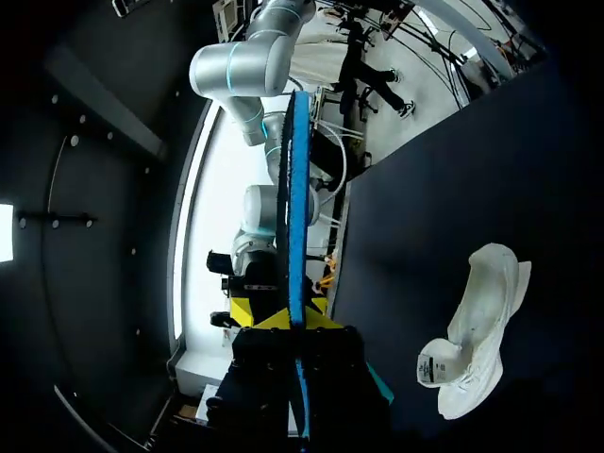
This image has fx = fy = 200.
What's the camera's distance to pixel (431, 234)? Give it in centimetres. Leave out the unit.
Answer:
38.2
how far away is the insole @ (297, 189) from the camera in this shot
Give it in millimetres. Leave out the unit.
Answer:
76
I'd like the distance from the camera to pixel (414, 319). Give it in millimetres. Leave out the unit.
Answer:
376
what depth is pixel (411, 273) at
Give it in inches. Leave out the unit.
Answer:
16.9
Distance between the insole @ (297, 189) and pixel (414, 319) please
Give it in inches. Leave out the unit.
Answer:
18.1
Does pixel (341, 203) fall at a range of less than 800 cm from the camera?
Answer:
Yes
